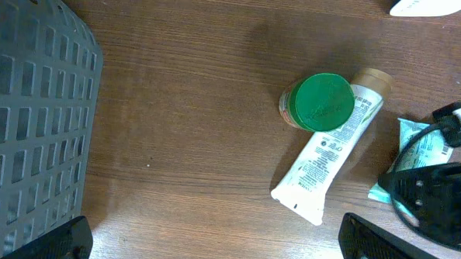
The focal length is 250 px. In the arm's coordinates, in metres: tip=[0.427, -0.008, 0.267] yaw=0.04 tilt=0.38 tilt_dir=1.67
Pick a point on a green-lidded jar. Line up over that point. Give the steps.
Green-lidded jar: pixel (317, 99)
Going straight down, the gripper lands at: (221, 148)
Offset right in the image ≈ 0.106 m
Offset up in the image ≈ 0.065 m
Image right, in the arm's axes = (cos(yaw), sin(yaw)) = (cos(0.04), sin(0.04)) = (0.999, 0.040)
Image up, in the arm's axes = (-sin(yaw), cos(yaw)) = (-0.040, 0.999)
Move = offset right × image right + offset up × image up = 0.106 × (0.999, 0.040) + 0.065 × (-0.040, 0.999) = (0.103, 0.069) m
Target = tip + move = (0.427, -0.008) + (0.103, 0.069) = (0.530, 0.061) m
Distance to move = √(0.103² + 0.069²) = 0.124 m
Already lined up (within 0.02 m)? 0.124 ≥ 0.02, so no
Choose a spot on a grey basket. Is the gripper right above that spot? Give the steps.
Grey basket: pixel (36, 55)
Going straight down, the gripper lands at: (221, 148)
Offset right in the image ≈ -0.150 m
Offset up in the image ≈ 0.092 m
Image right, in the arm's axes = (cos(yaw), sin(yaw)) = (cos(0.04), sin(0.04)) = (0.999, 0.040)
Image up, in the arm's axes = (-sin(yaw), cos(yaw)) = (-0.040, 0.999)
Move = offset right × image right + offset up × image up = -0.150 × (0.999, 0.040) + 0.092 × (-0.040, 0.999) = (-0.154, 0.086) m
Target = tip + move = (0.427, -0.008) + (-0.154, 0.086) = (0.273, 0.078) m
Distance to move = √((-0.154)² + 0.086²) = 0.176 m
Lined up (within 0.02 m)? 0.176 ≥ 0.02, so no
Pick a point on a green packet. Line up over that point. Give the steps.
Green packet: pixel (431, 151)
Going straight down, the gripper lands at: (221, 148)
Offset right in the image ≈ 0.265 m
Offset up in the image ≈ 0.004 m
Image right, in the arm's axes = (cos(yaw), sin(yaw)) = (cos(0.04), sin(0.04)) = (0.999, 0.040)
Image up, in the arm's axes = (-sin(yaw), cos(yaw)) = (-0.040, 0.999)
Move = offset right × image right + offset up × image up = 0.265 × (0.999, 0.040) + 0.004 × (-0.040, 0.999) = (0.265, 0.015) m
Target = tip + move = (0.427, -0.008) + (0.265, 0.015) = (0.692, 0.007) m
Distance to move = √(0.265² + 0.015²) = 0.265 m
Already lined up (within 0.02 m)? 0.265 ≥ 0.02, so no
